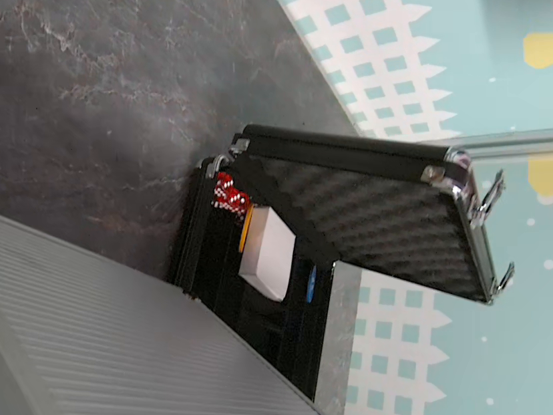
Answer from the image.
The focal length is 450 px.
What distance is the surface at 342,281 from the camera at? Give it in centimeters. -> 77.8cm
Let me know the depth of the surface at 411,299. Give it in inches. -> 33.4in
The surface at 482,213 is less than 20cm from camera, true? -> no
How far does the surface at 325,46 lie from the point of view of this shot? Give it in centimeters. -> 71.5cm
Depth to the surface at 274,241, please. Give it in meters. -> 0.478m
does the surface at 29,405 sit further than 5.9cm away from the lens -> yes
